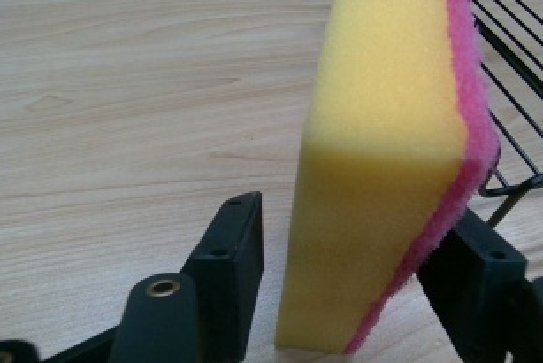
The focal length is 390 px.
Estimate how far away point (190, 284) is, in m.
0.070
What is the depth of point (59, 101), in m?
0.207
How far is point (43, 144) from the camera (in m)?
0.189
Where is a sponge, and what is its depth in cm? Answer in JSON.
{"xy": [400, 144], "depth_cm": 6.2}
